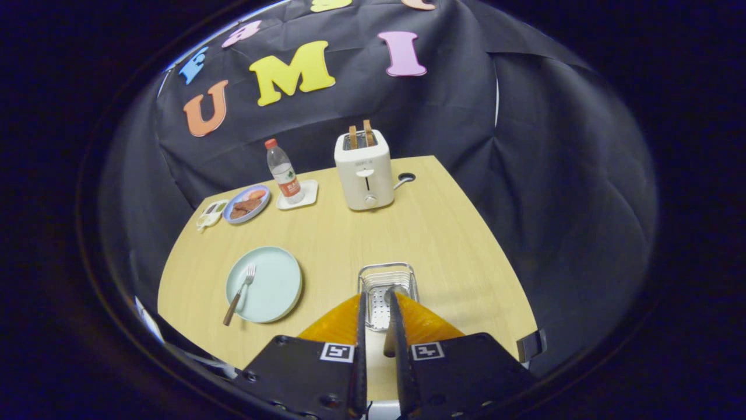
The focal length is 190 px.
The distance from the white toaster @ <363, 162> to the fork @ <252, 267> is 37.6 centimeters.
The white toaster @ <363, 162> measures 11.7 centimeters across.
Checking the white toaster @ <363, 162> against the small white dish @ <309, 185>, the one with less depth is the white toaster.
